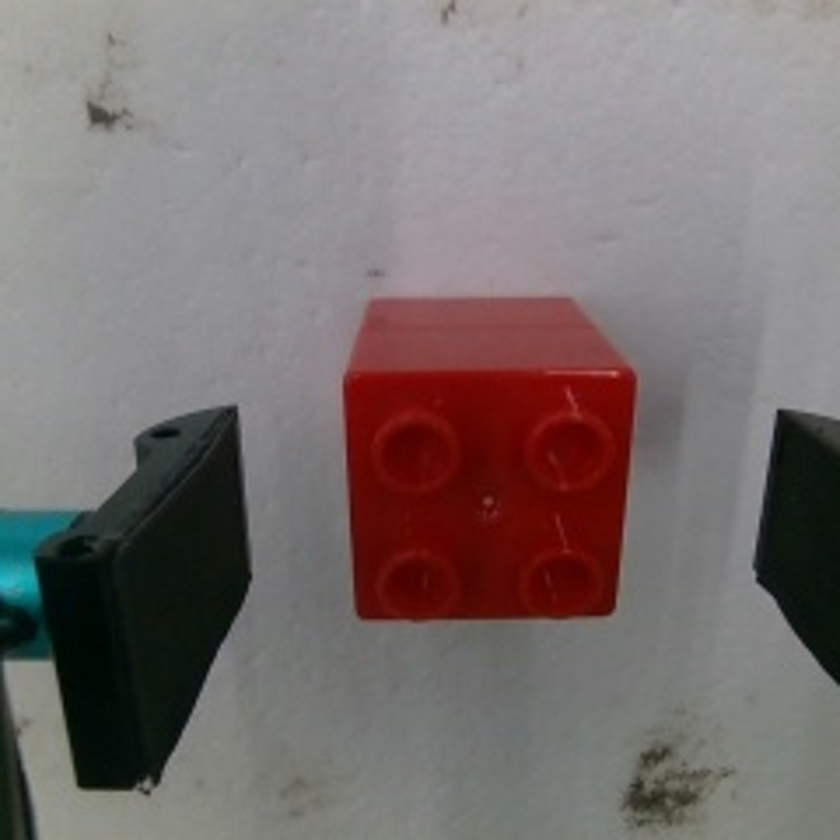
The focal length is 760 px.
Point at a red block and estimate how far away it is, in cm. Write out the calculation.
Position in the image: (488, 460)
Edge pixels: (348, 458), (628, 458)
Size in the image = 628 − 348 = 280 px
Real size ≈ 3.0 cm
Depth = focal length × real size ÷ size in the image = 760 × 3.0 ÷ 280 = 8.1 cm
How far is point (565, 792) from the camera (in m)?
0.152
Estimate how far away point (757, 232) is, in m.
0.114
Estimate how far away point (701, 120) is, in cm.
10.8
